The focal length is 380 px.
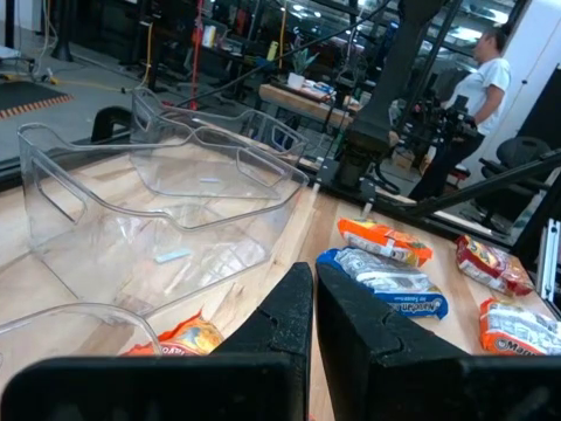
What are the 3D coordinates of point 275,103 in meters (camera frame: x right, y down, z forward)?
(-0.033, -0.666, 2.364)

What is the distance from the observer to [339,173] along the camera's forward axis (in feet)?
2.572

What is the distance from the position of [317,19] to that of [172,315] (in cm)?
440.0

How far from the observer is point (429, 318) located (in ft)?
1.550

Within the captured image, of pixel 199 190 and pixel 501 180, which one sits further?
pixel 501 180

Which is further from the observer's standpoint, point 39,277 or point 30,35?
point 30,35

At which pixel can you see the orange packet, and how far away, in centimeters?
(178, 339), 26.3 centimeters

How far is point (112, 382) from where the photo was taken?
3.5 centimetres

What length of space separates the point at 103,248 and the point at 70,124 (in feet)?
12.758

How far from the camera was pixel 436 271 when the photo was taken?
0.608 m

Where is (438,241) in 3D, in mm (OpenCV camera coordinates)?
(313, 61, 749)

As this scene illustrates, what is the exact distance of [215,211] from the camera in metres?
0.553

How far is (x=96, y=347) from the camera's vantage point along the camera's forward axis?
28.2 centimetres

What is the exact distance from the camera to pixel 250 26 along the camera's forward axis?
14.659ft

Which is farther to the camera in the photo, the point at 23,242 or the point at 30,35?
the point at 30,35

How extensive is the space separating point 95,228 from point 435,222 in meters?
0.688

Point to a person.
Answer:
[482,82]

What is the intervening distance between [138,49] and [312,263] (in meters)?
5.850

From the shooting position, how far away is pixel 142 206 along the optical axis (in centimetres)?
50.2
